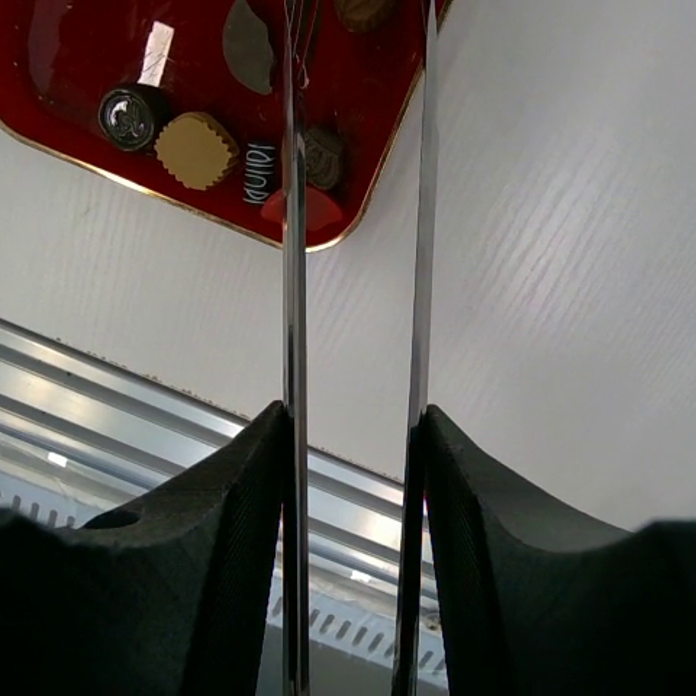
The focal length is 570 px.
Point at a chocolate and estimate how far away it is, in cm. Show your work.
Position in the image: (322, 145)
Edge pixels: (325, 129), (325, 190)
Apparent span = 190 − 129 = 61 px
Actual span ≈ 2.3 cm
Distance = focal length × actual span ÷ apparent span = 570 × 2.3 ÷ 61 = 21.5 cm
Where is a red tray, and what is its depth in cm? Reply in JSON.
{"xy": [45, 58], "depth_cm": 22.9}
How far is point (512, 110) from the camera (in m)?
0.227
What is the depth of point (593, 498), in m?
0.298
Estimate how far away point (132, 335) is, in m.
0.279
